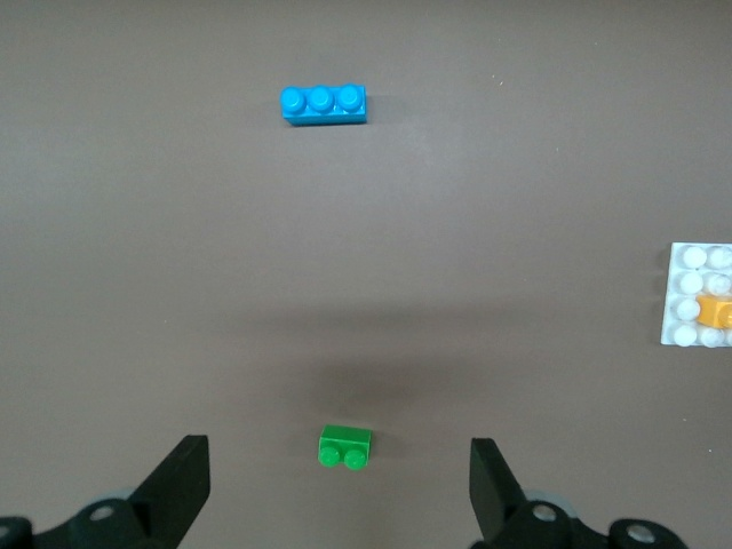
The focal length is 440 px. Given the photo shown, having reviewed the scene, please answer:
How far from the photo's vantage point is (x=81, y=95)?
53.8cm

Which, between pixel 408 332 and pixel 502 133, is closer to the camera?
pixel 502 133

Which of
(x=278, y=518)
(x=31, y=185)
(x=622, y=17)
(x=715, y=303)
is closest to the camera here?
(x=622, y=17)

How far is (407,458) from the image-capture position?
1.972 ft

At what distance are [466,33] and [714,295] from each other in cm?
42.8

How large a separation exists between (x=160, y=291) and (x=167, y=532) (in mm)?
503

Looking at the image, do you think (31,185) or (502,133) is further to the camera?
(31,185)

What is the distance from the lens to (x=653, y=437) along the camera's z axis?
57.5 cm

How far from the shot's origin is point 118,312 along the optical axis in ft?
1.928

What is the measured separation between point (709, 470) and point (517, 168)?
47.3cm

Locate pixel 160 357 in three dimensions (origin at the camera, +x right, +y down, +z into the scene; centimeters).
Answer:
(-28.2, 10.5, 59.5)

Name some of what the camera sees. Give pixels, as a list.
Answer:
- block (717, 310)

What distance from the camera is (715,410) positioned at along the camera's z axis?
1.848 feet

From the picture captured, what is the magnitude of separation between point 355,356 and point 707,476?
19.33 inches

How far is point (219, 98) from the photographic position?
528mm

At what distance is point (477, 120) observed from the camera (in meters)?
0.515

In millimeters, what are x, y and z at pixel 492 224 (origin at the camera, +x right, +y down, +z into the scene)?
(149, -66, 536)

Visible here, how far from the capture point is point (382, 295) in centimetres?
56.1
